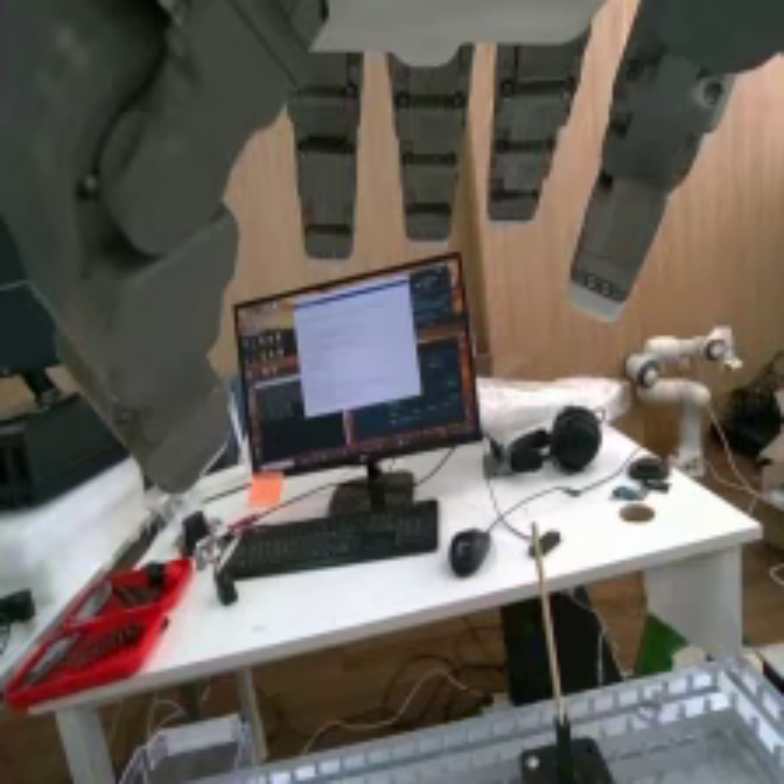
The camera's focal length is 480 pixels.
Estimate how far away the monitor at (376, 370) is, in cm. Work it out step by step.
Physical span: about 52.3 cm
Edges: (246, 387), (472, 359)
Apparent span = sqrt((472 - 246)^2 + (387 - 359)^2) = 228 px
Depth = focal length * physical span / apparent span = 480 * 52.3 / 228 = 110.1 cm
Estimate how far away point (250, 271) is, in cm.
256.9
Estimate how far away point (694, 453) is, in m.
2.507
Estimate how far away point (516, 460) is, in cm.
108.6
